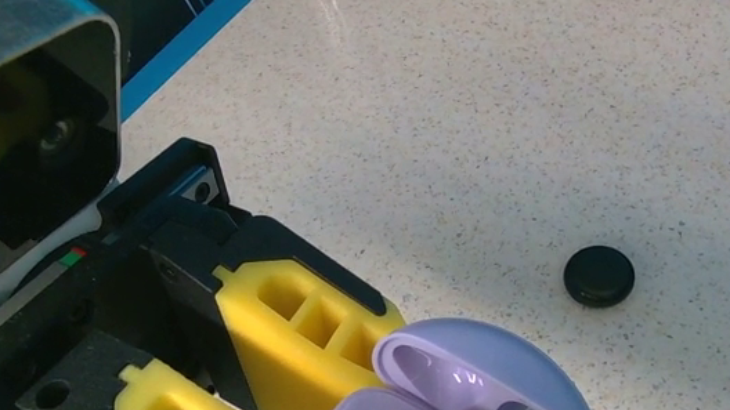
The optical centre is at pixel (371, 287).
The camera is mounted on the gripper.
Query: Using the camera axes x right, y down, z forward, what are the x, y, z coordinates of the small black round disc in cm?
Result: [16.6, -0.9, 39.4]
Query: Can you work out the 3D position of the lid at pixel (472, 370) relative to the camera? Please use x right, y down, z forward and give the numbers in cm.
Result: [1.9, 1.6, 10.3]
